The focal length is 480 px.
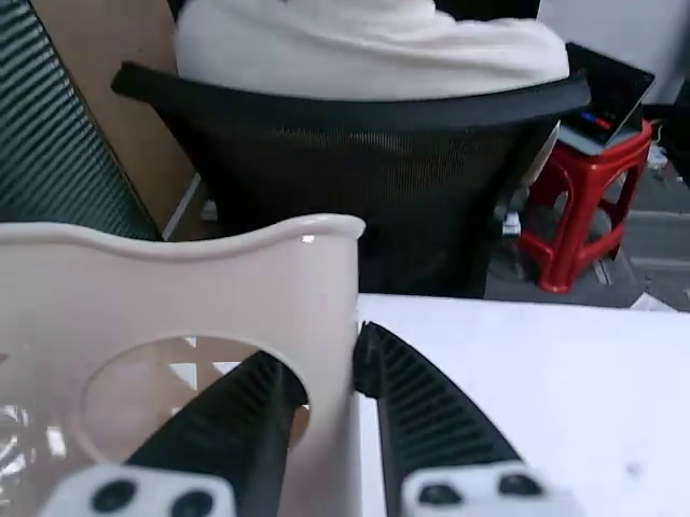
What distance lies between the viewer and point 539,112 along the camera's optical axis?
0.419 m

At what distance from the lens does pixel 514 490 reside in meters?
0.075

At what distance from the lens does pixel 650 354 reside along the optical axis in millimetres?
441

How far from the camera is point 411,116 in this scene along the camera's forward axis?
0.429 metres

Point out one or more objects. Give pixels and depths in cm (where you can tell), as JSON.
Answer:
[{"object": "red stool", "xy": [593, 193], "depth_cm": 108.7}, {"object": "black mesh chair", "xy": [357, 140]}]

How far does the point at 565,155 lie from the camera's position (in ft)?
3.521

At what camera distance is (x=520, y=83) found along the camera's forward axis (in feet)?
1.515

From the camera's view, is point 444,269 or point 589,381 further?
point 444,269

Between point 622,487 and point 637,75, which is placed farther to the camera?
point 637,75

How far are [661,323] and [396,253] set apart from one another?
0.330 meters

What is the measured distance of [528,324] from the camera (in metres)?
0.470

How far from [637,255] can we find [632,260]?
26 mm

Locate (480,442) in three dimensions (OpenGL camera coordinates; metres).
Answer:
(0.023, -0.033, -0.089)

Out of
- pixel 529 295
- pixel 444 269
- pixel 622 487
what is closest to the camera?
pixel 622 487

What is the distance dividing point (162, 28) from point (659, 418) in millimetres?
1281

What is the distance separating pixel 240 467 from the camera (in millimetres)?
83

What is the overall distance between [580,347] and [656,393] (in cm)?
6.8

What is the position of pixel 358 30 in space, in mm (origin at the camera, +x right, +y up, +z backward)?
(2, 222, -474)
